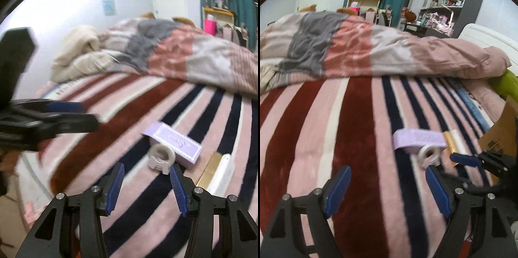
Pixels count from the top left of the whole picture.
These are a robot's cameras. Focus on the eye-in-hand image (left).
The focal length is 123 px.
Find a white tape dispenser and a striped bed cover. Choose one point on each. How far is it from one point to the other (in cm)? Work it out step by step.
White tape dispenser: at (161, 157), depth ~ 19.2 cm
Striped bed cover: at (114, 127), depth ~ 26.0 cm
Gap in the image plane ~ 10.8 cm
Depth gap = 26.0 - 19.2 = 6.8 cm
Total distance = sqrt(gap in the image plane**2 + depth gap**2) = sqrt(10.8**2 + 6.8**2) = 12.8 cm
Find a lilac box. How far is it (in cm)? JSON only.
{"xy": [175, 144], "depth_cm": 18.9}
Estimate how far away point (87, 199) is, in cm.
6.4
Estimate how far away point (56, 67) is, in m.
0.46
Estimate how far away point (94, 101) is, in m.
0.34
